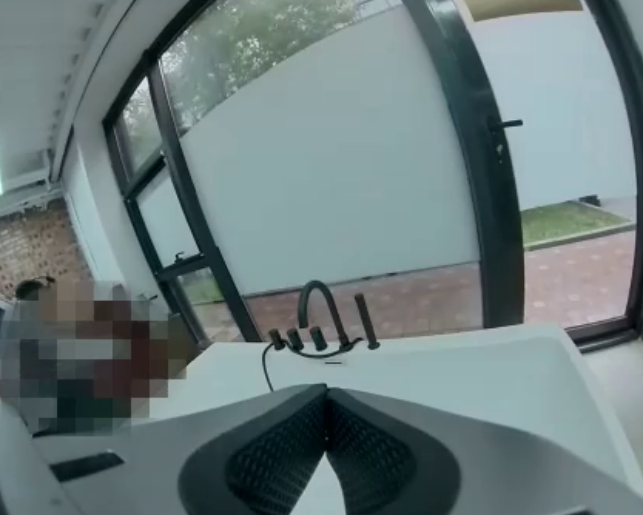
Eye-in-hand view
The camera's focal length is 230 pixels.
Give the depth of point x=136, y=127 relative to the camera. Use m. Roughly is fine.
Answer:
1.55 meters
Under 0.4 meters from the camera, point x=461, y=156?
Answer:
Nope
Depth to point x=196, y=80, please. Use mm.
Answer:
1187 millimeters
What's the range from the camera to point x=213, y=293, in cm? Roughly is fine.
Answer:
192 centimeters
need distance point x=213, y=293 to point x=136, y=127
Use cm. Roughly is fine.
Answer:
159 centimeters
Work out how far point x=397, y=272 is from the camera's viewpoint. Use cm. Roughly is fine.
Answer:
111 centimeters
